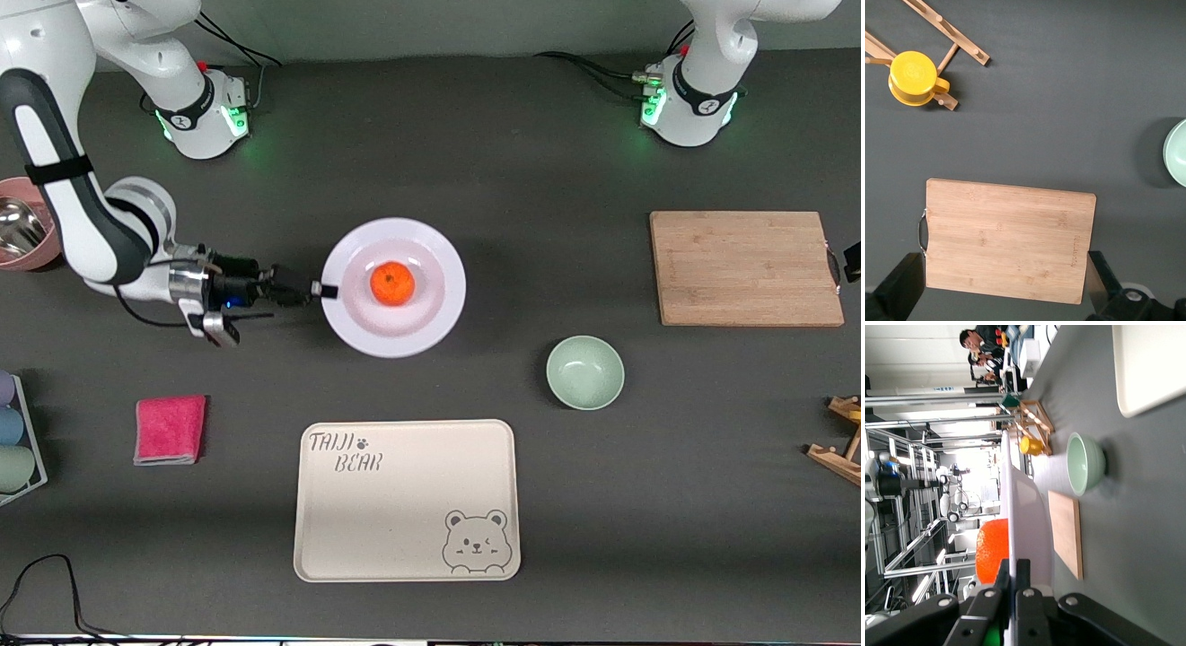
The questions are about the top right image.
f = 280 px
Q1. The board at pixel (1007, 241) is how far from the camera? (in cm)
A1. About 56.1 cm.

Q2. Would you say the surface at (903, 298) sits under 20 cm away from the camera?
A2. Yes.

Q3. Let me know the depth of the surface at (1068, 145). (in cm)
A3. Looks like 53.3 cm.

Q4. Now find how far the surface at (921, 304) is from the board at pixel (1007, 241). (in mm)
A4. About 253 mm.

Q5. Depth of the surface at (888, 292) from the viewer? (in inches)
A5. It's 4.5 in away.

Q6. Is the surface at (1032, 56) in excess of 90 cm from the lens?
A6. No.

